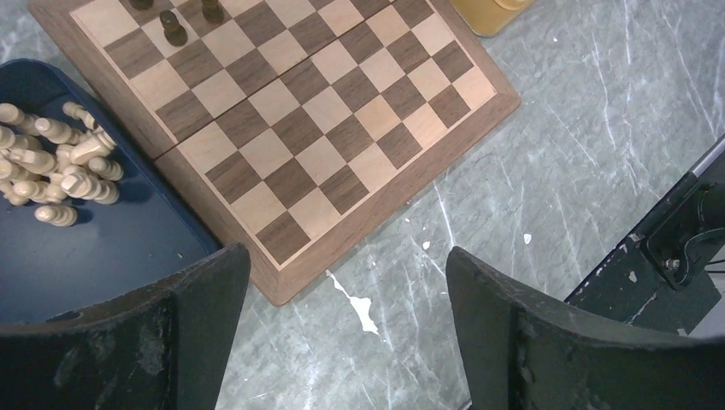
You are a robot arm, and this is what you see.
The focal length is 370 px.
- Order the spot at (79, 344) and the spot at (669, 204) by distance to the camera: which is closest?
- The spot at (79, 344) is the nearer one.
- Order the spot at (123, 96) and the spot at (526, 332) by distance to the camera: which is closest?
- The spot at (526, 332) is the nearer one.
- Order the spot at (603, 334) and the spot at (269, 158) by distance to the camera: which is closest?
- The spot at (603, 334) is the nearer one.
